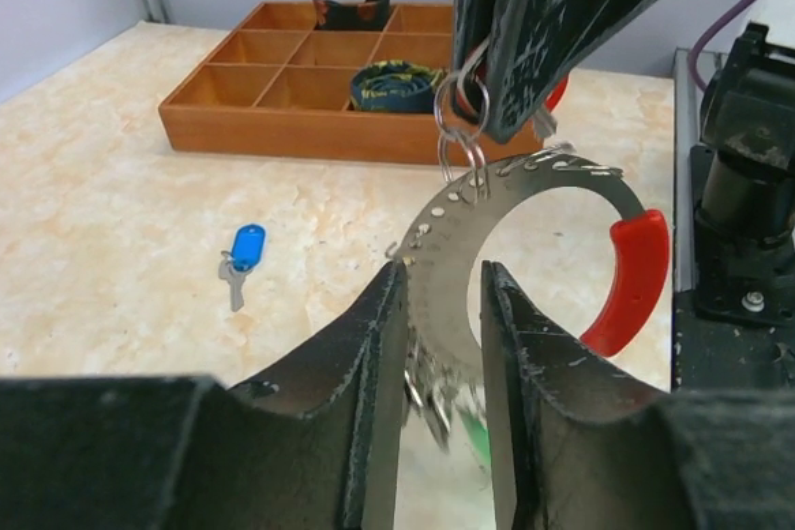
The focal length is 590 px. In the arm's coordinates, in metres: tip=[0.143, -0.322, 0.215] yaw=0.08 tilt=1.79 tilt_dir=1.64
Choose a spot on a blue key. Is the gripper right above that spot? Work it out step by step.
Blue key: pixel (252, 236)
Where the gripper would land: below the image
Gap right in the image ≈ -0.159 m
Gap up in the image ≈ 0.241 m
Image right, in the arm's axes = (cos(yaw), sin(yaw)) = (cos(0.08), sin(0.08)) = (0.997, 0.080)
Image up, in the arm's axes = (-sin(yaw), cos(yaw)) = (-0.080, 0.997)
Move = gap right · image right + gap up · image up = -0.159 · (0.997, 0.080) + 0.241 · (-0.080, 0.997) = (-0.178, 0.228) m
Goal = tip + move = (0.143, -0.322) + (-0.178, 0.228) = (-0.035, -0.094) m
Length of the move = √((-0.178)² + 0.228²) = 0.289 m
Lined up (within 0.02 m)? 0.289 ≥ 0.02, so no
